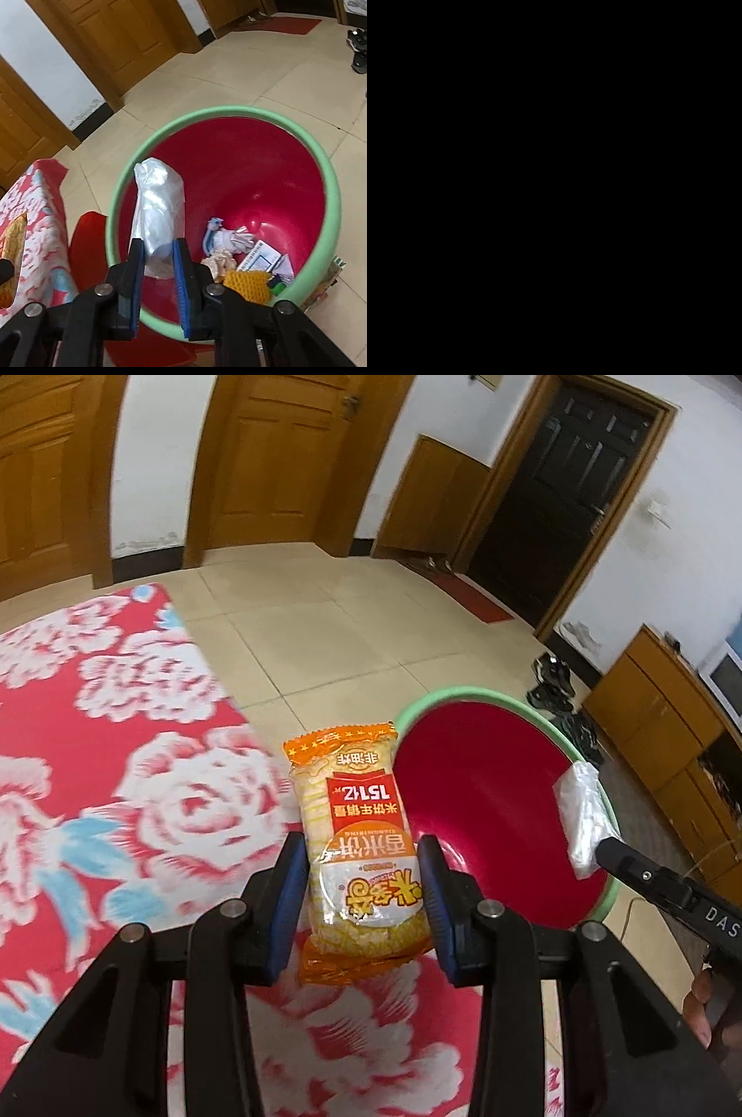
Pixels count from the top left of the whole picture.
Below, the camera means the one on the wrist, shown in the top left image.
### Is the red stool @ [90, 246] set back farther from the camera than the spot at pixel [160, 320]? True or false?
true

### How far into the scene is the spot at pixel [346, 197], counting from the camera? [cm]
around 63.6cm

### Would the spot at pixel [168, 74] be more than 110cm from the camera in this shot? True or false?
true

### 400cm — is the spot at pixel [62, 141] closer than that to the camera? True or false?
true

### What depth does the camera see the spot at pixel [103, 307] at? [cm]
around 7.0cm

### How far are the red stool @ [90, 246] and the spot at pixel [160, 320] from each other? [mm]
around 211mm

